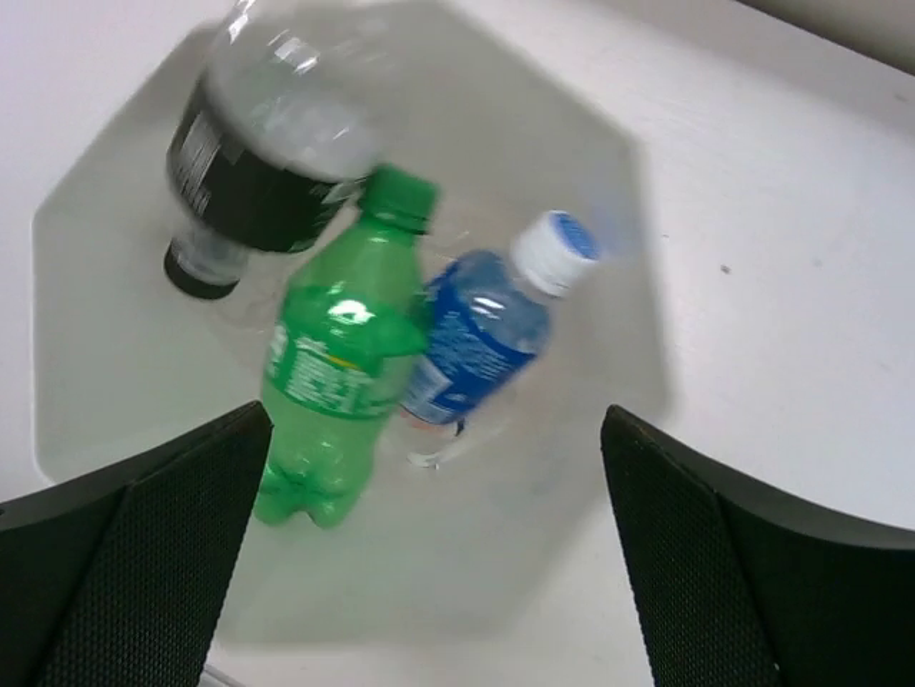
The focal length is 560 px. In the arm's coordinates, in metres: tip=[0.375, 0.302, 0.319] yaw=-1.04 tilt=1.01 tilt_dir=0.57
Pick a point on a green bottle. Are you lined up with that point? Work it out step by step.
Green bottle: at (350, 325)
Where the gripper would land if lowered straight down: (460, 417)
Gap right in the picture ≈ -0.035 m
Gap up in the picture ≈ 0.032 m
Picture right, in the arm's axes = (cos(yaw), sin(yaw)) = (cos(-1.04), sin(-1.04)) = (0.506, -0.862)
Picture up, in the arm's axes = (-sin(yaw), cos(yaw)) = (0.862, 0.506)
Move = gap right × picture right + gap up × picture up = -0.035 × (0.506, -0.862) + 0.032 × (0.862, 0.506) = (0.010, 0.046) m
New position = tip + move = (0.375, 0.302) + (0.010, 0.046) = (0.385, 0.348) m
Distance to move = √(0.010² + 0.046²) = 0.047 m
Lined up (within 0.02 m)? 0.047 ≥ 0.02, so no
